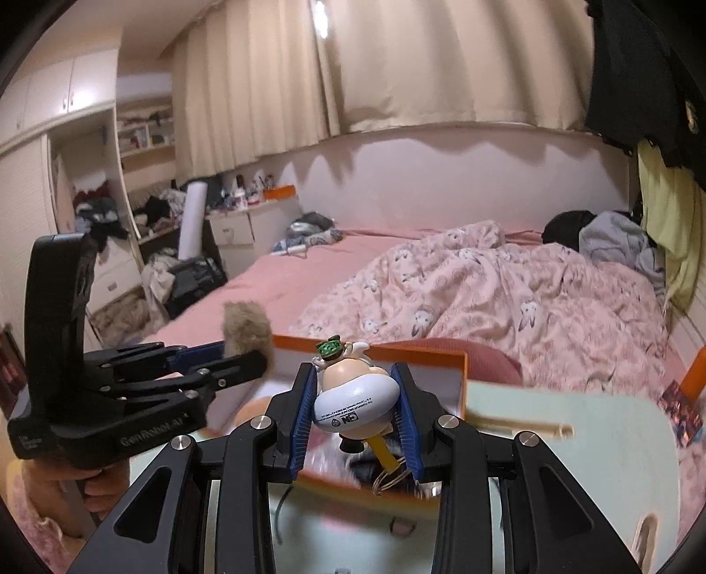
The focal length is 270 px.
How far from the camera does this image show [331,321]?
0.758 m

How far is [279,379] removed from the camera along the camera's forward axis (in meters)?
0.312

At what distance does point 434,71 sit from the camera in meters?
0.851

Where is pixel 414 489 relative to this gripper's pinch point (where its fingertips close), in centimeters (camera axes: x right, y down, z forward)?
(3.6, 7.6, 0.0)

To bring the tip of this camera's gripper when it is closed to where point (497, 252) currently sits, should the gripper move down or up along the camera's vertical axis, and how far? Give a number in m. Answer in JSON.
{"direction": "up", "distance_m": 0.196}

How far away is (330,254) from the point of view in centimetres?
132.5

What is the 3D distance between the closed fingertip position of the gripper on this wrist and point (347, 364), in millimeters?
26

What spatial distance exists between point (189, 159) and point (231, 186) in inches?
17.59

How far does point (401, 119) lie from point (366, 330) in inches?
40.81

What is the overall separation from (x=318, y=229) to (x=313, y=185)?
0.286 m

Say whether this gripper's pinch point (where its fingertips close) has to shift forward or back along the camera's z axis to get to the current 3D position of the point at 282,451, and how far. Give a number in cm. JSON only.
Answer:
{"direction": "back", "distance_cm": 6.0}

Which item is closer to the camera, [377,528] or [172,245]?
[377,528]

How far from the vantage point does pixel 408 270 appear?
897mm

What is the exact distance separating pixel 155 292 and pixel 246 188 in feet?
3.171

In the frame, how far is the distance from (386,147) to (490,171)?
523 millimetres

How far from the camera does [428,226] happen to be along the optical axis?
4.358ft

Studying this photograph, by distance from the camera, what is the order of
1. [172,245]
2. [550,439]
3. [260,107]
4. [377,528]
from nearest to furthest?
[377,528], [550,439], [260,107], [172,245]

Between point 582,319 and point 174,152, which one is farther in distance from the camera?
point 174,152

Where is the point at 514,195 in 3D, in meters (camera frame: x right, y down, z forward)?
(0.748, -0.479, 1.028)

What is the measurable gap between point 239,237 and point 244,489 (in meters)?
1.533

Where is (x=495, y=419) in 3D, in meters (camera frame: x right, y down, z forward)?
(0.136, 0.114, 0.216)

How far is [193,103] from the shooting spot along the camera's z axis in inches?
55.77

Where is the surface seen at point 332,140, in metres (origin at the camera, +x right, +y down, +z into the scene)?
(-0.107, -0.874, 1.312)

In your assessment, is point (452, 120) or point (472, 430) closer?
point (472, 430)

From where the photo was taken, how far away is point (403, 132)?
44.38 inches

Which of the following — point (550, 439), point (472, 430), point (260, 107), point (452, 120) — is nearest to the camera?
point (472, 430)

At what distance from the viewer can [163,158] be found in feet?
5.537
